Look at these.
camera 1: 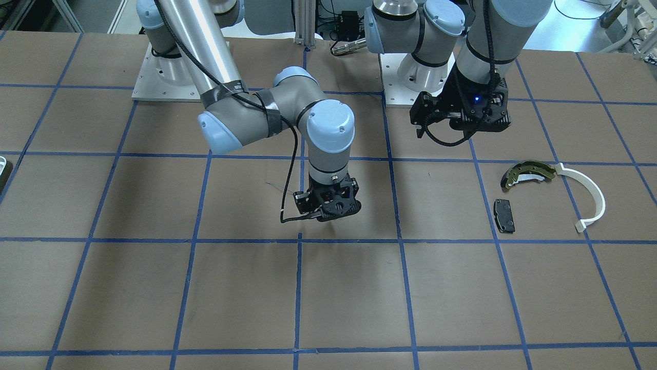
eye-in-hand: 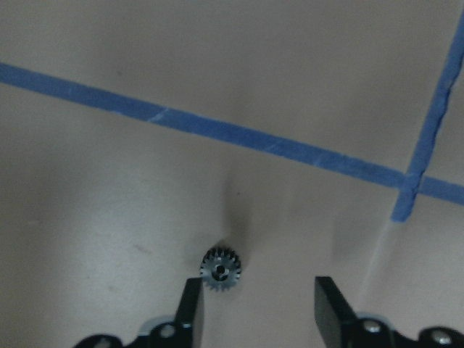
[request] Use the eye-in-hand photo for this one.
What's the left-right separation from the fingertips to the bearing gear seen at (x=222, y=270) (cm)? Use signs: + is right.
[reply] -1.8
